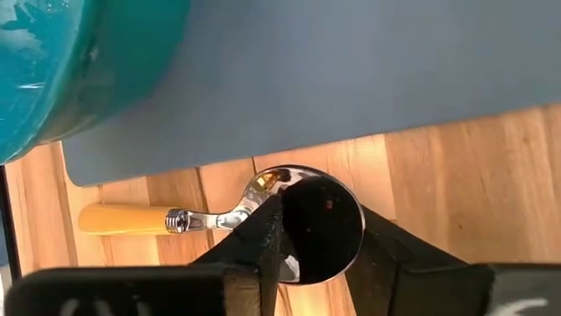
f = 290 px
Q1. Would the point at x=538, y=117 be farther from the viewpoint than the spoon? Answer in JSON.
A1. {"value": false}

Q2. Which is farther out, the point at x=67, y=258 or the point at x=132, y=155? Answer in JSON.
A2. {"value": "point at x=67, y=258"}

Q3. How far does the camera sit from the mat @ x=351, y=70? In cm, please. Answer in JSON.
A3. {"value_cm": 10.4}

